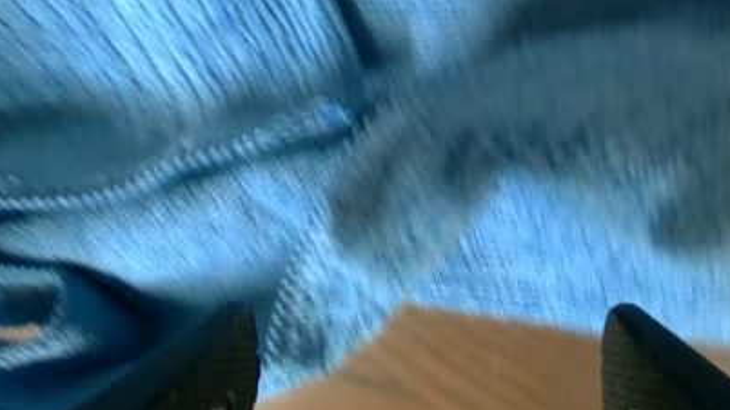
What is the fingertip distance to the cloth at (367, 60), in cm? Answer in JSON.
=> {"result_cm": 7}
